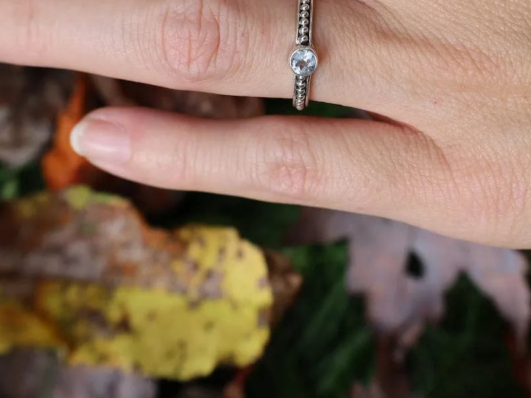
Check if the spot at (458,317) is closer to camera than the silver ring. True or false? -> False.
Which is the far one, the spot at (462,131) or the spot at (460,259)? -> The spot at (460,259) is deeper.
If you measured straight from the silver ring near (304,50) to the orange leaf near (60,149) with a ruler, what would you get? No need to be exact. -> Roughly 5 cm in a straight line.
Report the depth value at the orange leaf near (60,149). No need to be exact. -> 20 cm or so.
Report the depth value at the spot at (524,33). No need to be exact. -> Depth: 18 cm.
